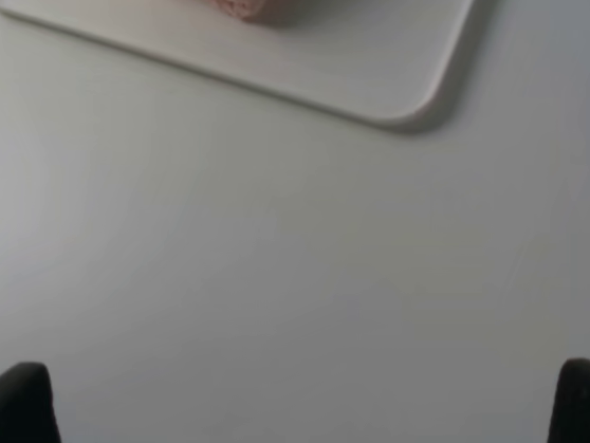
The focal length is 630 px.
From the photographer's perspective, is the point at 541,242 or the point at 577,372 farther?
the point at 541,242

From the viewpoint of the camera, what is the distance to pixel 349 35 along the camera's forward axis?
17.70 inches

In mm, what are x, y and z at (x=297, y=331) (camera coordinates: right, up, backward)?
(2, -66, -381)

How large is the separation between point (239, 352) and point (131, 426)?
0.075m

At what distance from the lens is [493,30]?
440 mm

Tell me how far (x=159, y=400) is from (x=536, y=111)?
0.296m

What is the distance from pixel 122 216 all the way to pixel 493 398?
25.3 centimetres

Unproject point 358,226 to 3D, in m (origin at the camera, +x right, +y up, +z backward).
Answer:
(0.040, -0.003, -0.401)

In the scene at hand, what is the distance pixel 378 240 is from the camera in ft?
1.302

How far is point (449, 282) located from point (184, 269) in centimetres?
16.3

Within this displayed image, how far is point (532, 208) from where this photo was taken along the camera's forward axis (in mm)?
395

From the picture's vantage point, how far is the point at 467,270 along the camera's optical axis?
1.265ft

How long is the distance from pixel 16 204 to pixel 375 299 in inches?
9.74

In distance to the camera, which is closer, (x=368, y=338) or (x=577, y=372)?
(x=577, y=372)

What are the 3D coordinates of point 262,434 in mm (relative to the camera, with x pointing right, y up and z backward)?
(-18, -120, -363)

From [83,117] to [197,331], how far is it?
6.96 inches

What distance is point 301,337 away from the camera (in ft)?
1.247

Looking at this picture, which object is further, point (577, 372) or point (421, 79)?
point (421, 79)

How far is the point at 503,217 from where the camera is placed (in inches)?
15.55

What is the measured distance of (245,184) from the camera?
418 millimetres

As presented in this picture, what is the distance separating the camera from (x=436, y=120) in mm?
422
